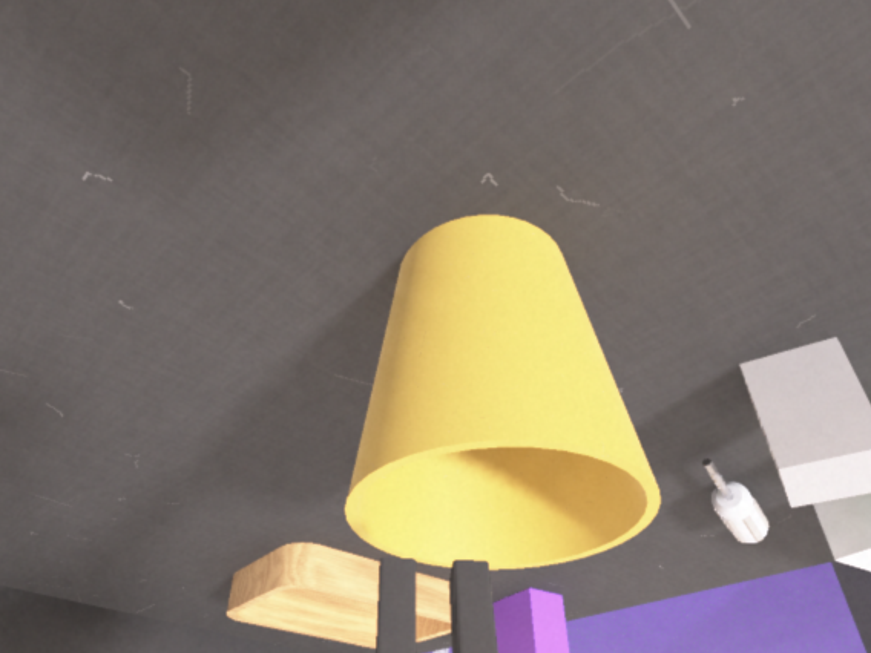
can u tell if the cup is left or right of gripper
Right
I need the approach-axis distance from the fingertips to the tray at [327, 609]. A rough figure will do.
19 centimetres
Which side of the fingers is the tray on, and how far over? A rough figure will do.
Left 7 centimetres
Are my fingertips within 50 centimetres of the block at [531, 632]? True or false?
True
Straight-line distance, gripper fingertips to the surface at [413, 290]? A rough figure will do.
9 centimetres
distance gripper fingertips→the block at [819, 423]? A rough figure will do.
18 centimetres
